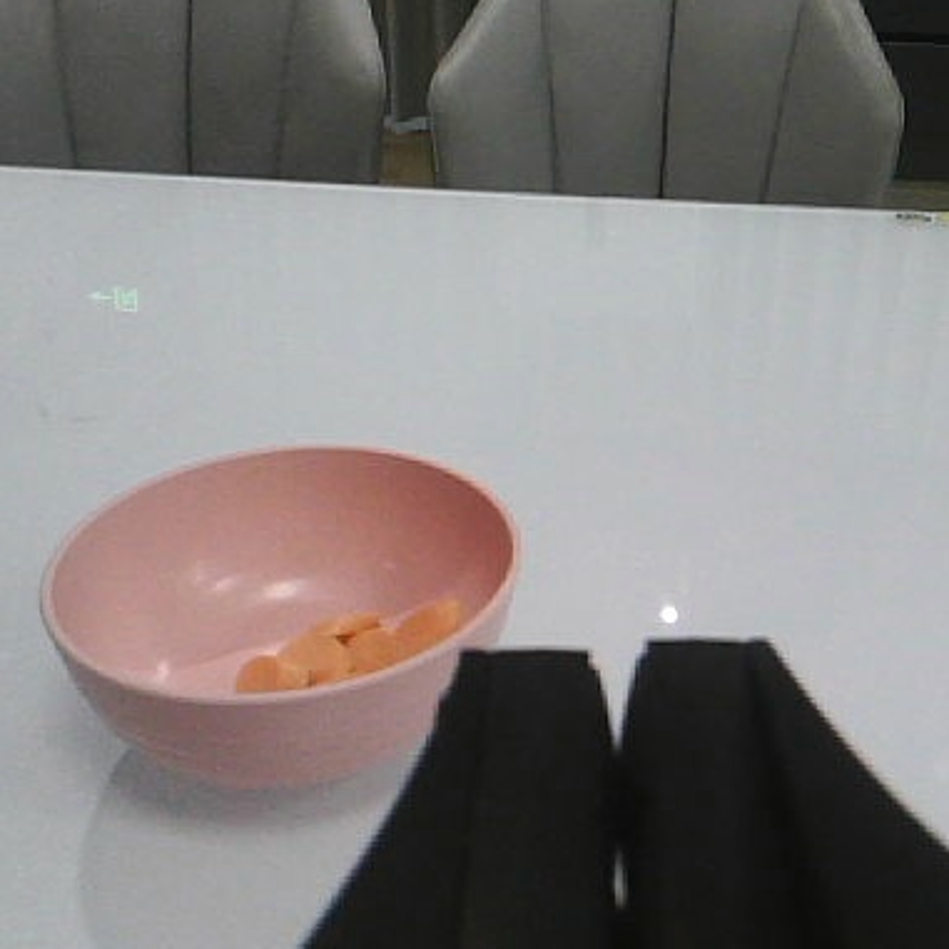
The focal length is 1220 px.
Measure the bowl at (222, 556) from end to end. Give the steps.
Actual size ≈ 12.2 cm
Edge pixels: (43, 616), (504, 616)
Size in pixels = 504 - 43 = 461 px
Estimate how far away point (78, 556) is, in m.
0.361
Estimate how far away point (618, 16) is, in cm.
127.8
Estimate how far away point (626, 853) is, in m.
0.085
